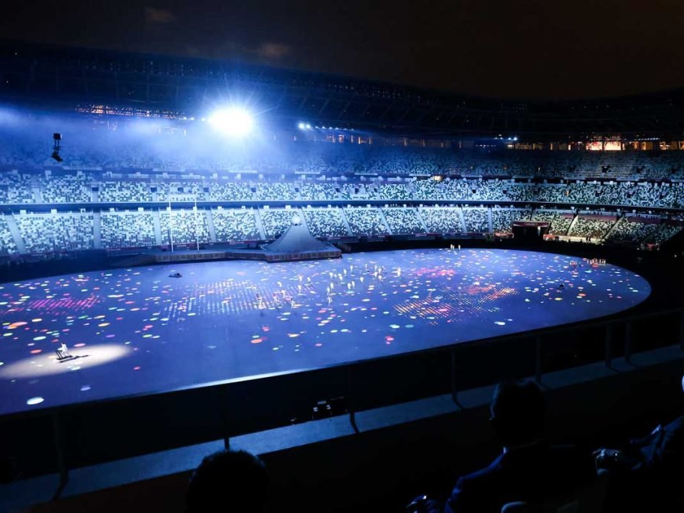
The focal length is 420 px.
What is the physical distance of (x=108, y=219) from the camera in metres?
39.7

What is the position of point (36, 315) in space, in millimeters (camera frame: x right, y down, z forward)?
(-13497, 2590, 18617)

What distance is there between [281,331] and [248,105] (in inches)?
1407

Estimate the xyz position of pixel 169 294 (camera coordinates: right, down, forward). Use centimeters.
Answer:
(-921, 205, 2246)

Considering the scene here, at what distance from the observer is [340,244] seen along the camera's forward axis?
135 ft

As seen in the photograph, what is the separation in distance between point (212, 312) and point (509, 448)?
17.8 m

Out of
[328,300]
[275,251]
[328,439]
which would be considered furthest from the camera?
[275,251]

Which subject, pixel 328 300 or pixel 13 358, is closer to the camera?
pixel 13 358

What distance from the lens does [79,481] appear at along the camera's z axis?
10.3 ft

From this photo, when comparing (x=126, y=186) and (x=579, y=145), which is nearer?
(x=126, y=186)

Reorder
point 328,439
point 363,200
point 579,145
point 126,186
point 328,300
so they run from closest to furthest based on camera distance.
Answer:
1. point 328,439
2. point 328,300
3. point 126,186
4. point 363,200
5. point 579,145

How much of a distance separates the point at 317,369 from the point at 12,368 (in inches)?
516

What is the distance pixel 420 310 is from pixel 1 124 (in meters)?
45.9

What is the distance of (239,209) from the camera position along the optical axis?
151ft

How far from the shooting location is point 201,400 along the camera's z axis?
381 inches

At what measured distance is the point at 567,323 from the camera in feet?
54.0

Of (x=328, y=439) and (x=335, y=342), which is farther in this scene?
(x=335, y=342)

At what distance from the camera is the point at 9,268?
28.8 meters

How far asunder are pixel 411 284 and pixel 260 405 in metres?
16.4

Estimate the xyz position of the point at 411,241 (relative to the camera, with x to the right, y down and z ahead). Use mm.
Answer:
(7332, -1586, 44541)

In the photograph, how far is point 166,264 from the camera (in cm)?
3310

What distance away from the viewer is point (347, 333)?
51.6 ft

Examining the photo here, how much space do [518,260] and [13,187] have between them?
145 feet
